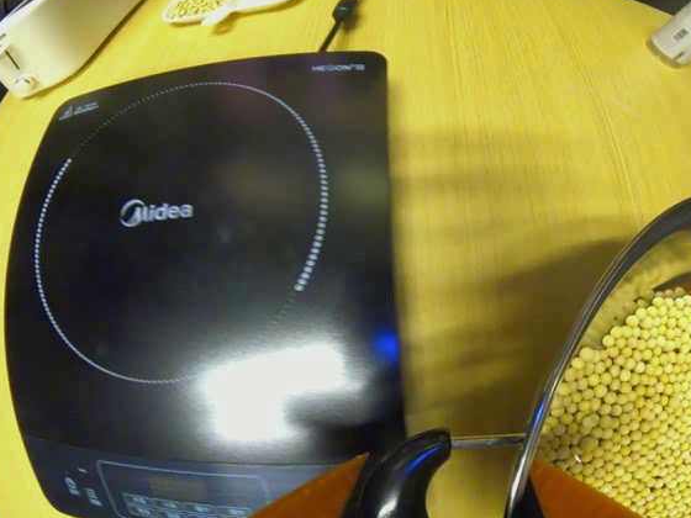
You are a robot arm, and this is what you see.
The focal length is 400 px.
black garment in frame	0
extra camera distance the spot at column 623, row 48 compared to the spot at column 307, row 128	74 mm
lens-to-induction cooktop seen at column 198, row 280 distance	205 mm
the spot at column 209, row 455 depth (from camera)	186 mm
